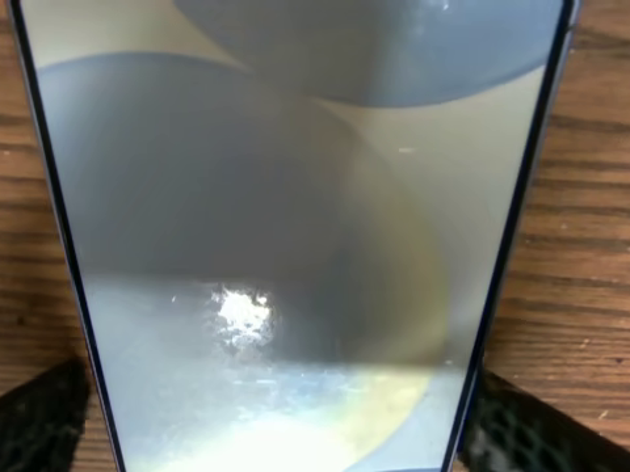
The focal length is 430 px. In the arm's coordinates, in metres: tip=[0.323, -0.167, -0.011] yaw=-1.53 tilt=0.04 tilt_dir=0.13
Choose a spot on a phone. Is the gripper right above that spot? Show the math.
Phone: at (290, 142)
Spot straight below the gripper: (270, 387)
Gap right in the picture: about 0.003 m
Gap up in the picture: about 0.056 m
Picture right, in the arm's axes = (cos(yaw), sin(yaw)) = (cos(-1.53), sin(-1.53)) = (0.041, -0.999)
Picture up, in the arm's axes = (-sin(yaw), cos(yaw)) = (0.999, 0.041)
Move = gap right * picture right + gap up * picture up = 0.003 * (0.041, -0.999) + 0.056 * (0.999, 0.041) = (0.056, -0.001) m
New position = tip + move = (0.323, -0.167) + (0.056, -0.001) = (0.379, -0.168) m
Length of the move = sqrt(0.056^2 + (-0.001)^2) = 0.056 m
Lined up (within 0.02 m)? 0.056 >= 0.02, so no
